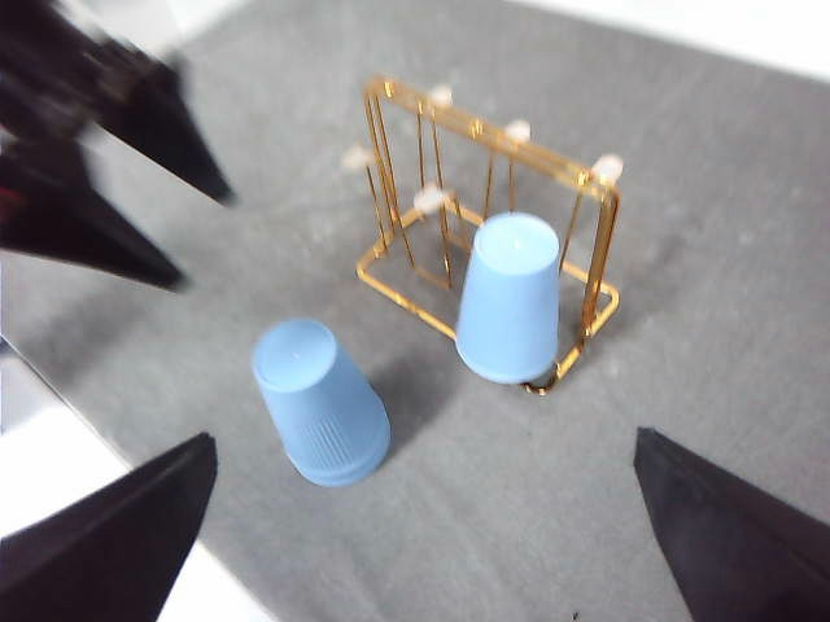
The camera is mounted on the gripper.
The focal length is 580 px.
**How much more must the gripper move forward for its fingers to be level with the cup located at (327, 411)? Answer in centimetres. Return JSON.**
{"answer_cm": 23.4}

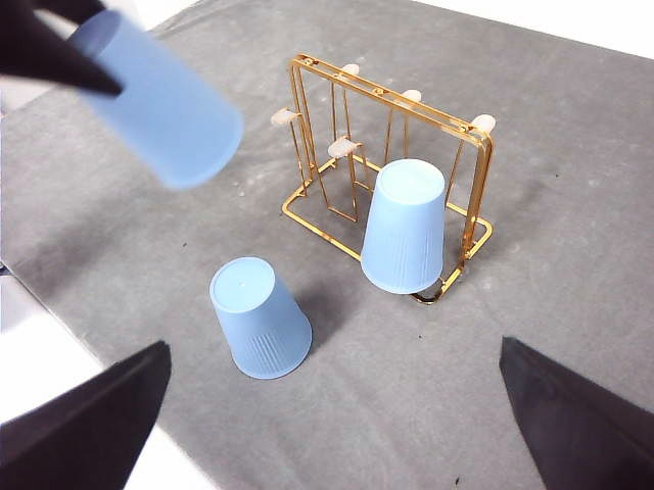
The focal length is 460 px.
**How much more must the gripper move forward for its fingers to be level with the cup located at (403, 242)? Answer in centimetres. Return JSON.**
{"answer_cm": 25.6}

